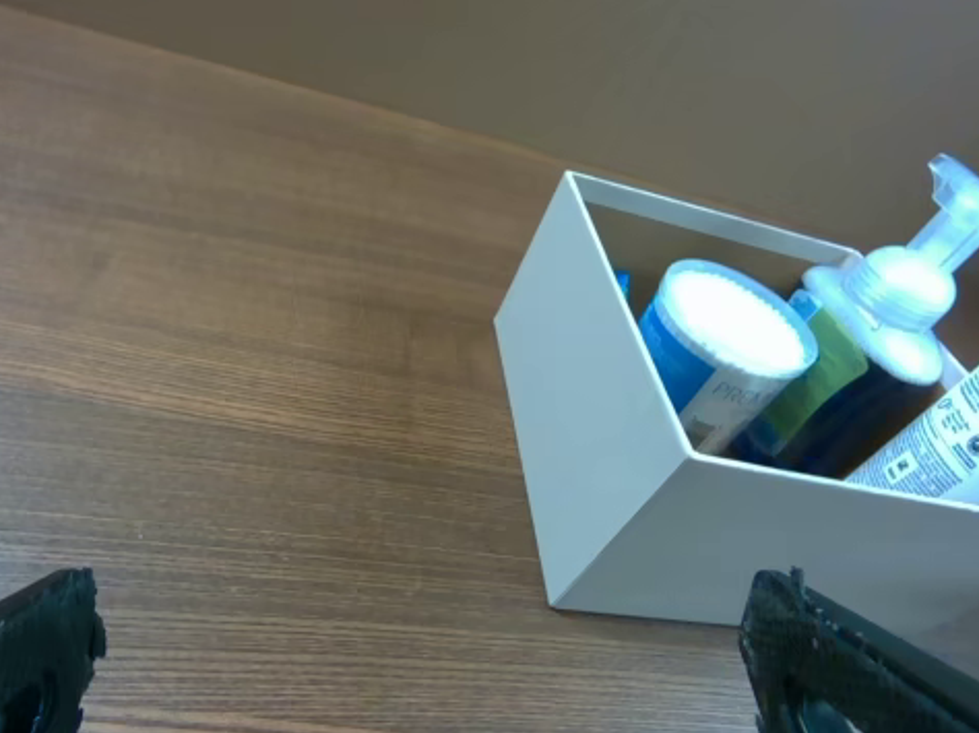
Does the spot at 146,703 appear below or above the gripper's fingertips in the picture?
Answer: The spot at 146,703 appears below the gripper's fingertips in the picture.
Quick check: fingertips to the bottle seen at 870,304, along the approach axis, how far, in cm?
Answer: That'd be 22.0 centimeters.
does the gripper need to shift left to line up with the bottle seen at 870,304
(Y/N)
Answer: N
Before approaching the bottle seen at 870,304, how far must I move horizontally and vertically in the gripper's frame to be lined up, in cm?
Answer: Move the gripper 20.8 centimeters to the right and 3.8 centimeters down.
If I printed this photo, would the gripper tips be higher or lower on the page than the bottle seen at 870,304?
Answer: In the photo, the gripper tips appear lower than the bottle seen at 870,304.
